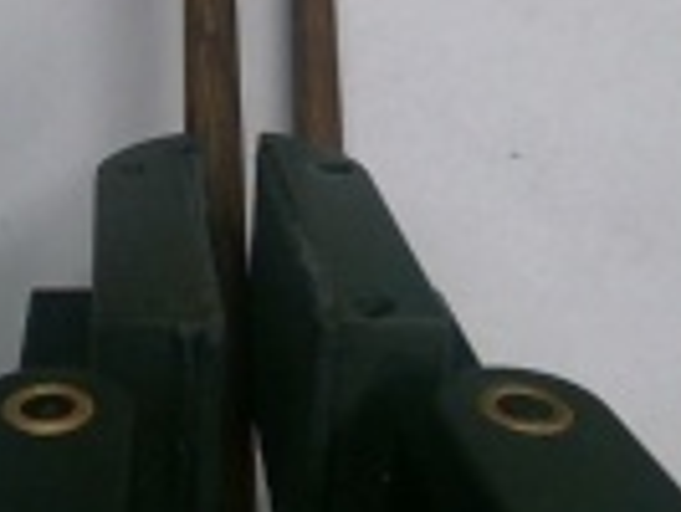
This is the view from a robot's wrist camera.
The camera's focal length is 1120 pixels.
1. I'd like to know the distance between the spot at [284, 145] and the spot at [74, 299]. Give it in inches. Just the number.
1.0
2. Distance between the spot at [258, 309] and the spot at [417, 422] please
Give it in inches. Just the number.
0.9
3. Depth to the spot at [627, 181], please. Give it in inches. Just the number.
5.7
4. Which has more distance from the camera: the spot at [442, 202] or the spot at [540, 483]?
spot at [442, 202]
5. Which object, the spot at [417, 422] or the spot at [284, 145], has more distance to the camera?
spot at [284, 145]
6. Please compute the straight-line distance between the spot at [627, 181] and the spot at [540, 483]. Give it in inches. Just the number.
3.3
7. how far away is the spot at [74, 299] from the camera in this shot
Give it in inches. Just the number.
3.3
